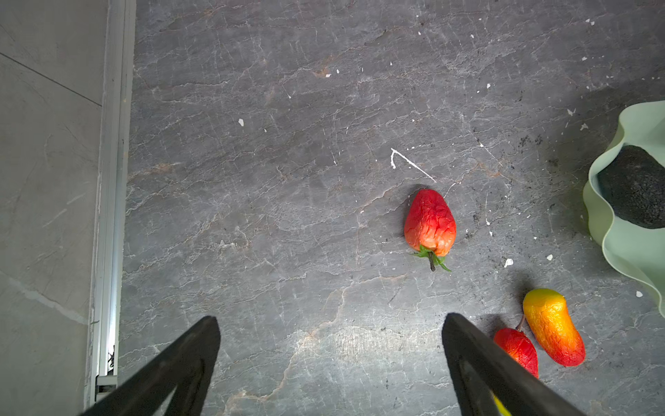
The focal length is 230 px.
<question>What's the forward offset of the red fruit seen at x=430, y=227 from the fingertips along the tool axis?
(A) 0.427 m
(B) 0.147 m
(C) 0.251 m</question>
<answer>(B) 0.147 m</answer>
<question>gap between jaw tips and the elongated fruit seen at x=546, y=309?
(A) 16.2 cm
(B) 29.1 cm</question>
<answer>(B) 29.1 cm</answer>
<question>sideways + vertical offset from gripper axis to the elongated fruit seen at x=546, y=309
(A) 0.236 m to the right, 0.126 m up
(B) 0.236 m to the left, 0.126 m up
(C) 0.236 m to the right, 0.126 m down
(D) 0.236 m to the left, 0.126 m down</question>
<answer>(C) 0.236 m to the right, 0.126 m down</answer>
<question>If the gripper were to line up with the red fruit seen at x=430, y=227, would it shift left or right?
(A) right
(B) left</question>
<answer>(A) right</answer>
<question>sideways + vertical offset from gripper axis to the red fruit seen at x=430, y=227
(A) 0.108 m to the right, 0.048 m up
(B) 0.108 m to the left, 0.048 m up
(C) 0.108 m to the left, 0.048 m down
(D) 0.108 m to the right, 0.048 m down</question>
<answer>(D) 0.108 m to the right, 0.048 m down</answer>
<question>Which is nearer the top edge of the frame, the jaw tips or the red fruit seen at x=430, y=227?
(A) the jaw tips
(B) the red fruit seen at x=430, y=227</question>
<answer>(B) the red fruit seen at x=430, y=227</answer>
